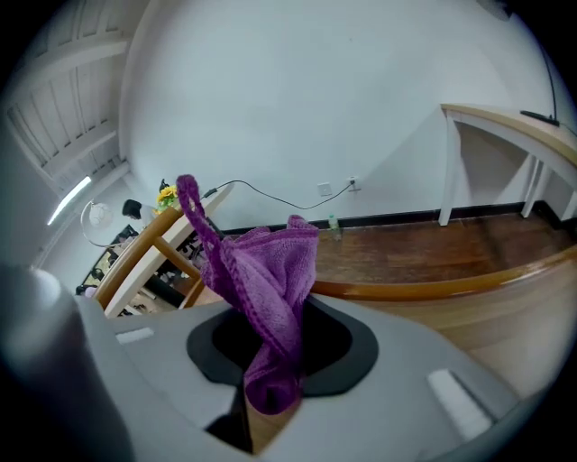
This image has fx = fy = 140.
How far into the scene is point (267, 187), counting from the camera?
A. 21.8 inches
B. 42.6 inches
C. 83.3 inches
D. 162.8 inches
B
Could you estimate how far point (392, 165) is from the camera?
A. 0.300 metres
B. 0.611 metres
B
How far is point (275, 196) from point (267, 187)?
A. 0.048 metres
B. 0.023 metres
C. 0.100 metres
C
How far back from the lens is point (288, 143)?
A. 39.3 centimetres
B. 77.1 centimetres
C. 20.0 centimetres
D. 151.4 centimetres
B
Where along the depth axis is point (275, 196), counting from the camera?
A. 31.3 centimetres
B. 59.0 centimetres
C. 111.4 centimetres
C
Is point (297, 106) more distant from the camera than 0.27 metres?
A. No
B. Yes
B
